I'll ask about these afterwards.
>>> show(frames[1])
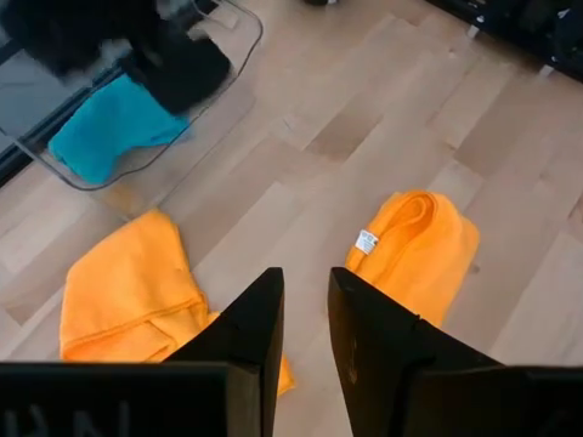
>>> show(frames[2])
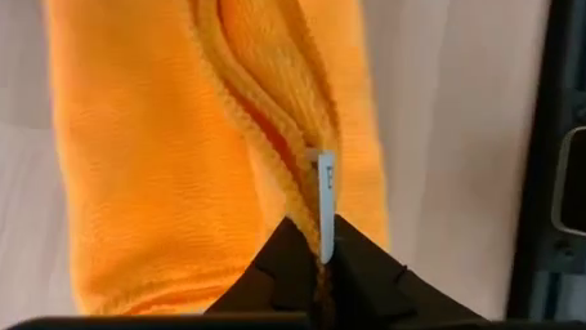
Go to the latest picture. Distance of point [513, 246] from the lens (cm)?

18.6 centimetres

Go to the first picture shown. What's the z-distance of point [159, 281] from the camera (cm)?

38.4 centimetres

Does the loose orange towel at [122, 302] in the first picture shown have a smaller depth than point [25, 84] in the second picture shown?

No

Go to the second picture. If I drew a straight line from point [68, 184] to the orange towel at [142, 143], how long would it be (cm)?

3.0 centimetres

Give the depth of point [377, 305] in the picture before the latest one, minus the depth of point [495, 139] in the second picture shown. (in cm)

-10.2 centimetres

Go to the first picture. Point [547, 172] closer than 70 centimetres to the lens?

Yes

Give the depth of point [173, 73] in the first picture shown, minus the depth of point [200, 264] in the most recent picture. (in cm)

14.7 centimetres

